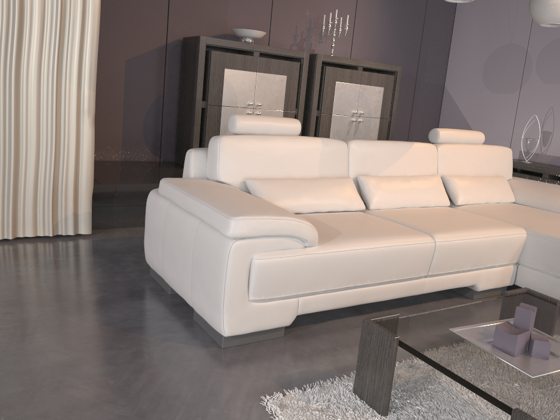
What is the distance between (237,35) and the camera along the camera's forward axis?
4.51m

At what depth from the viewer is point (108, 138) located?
14.2 feet

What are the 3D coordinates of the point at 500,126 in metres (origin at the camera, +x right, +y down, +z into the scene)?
(2.37, -0.90, 5.69)

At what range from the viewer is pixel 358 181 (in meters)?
2.99

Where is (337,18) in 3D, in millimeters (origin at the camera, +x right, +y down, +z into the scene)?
(549, -1822, 4960)

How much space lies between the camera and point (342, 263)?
7.22 feet

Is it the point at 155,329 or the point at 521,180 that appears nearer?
the point at 155,329

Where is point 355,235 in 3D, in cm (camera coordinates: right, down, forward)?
(33, 11, 232)

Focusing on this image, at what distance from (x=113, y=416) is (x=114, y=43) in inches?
132

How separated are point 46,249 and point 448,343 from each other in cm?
227

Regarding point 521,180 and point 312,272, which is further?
point 521,180

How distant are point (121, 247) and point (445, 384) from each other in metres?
2.00

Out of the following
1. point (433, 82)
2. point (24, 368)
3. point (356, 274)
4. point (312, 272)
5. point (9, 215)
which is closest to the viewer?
point (24, 368)

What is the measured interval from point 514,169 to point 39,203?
14.6 ft

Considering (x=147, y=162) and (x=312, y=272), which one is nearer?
(x=312, y=272)

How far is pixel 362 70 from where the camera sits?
5466 mm

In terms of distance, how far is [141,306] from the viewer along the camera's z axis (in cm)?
235

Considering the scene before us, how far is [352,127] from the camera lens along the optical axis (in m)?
5.16

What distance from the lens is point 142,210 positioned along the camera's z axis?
359 centimetres

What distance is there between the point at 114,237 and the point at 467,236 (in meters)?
2.09

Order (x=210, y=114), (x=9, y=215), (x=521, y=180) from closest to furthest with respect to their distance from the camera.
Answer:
(x=9, y=215) < (x=521, y=180) < (x=210, y=114)

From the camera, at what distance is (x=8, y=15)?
109 inches

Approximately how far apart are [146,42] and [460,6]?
3.76m
